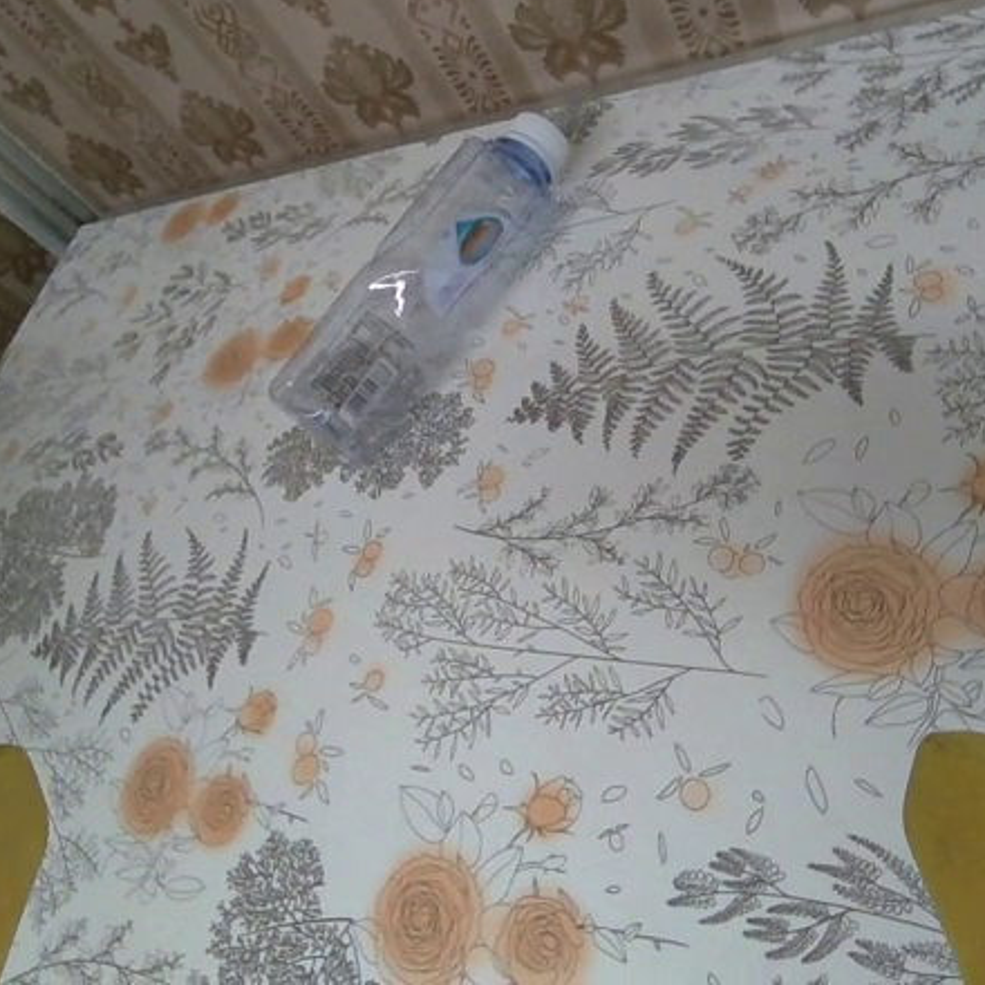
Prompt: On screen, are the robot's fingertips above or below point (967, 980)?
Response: above

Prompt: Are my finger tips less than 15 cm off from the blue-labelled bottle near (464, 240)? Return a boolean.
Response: false

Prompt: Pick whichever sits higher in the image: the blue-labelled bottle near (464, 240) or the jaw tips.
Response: the blue-labelled bottle near (464, 240)

